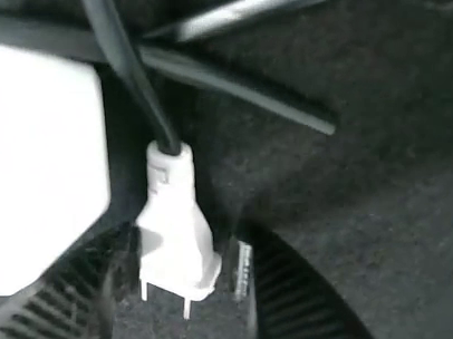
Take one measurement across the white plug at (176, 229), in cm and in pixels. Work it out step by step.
True span ≈ 1.6 cm
Edge pixels: (141, 232), (210, 228)
Span in pixels = √((210 − 141)² + (232 − 228)²) = 69 px
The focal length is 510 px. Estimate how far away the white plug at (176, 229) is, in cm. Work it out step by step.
Depth = focal length × true span ÷ span in pixels = 510 × 1.6 ÷ 69 = 11.8 cm
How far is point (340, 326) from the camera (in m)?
0.094
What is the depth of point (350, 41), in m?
0.089
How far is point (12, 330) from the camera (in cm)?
9.2
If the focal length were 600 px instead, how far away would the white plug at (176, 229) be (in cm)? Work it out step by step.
Depth = focal length × true span ÷ span in pixels = 600 × 1.6 ÷ 69 = 13.9 cm
